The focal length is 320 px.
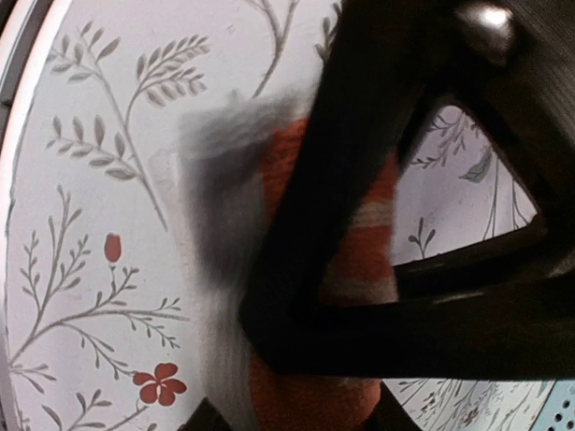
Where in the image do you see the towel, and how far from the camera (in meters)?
[315,404], 0.061 meters

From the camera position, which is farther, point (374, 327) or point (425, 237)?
point (425, 237)

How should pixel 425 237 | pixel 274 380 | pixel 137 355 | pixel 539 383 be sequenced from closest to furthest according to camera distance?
pixel 274 380, pixel 137 355, pixel 425 237, pixel 539 383

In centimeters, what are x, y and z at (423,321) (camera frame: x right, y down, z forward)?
(1.8, 1.4, 3.9)

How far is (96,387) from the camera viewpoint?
8.4 cm

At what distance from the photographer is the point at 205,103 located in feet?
0.284

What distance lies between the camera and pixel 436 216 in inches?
4.62

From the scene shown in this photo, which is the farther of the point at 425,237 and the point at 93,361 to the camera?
the point at 425,237

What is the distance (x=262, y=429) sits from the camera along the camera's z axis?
0.064 m

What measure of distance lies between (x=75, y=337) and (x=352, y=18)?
10.9 cm

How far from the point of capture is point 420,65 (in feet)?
0.104

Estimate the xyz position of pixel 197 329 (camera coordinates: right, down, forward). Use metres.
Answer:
(-0.028, 0.036, 0.093)

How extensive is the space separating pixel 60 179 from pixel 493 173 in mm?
170

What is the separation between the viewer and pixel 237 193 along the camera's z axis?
0.089m

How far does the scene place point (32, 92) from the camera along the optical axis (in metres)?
0.069

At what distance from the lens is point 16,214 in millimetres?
72

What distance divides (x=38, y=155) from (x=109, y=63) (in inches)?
1.35
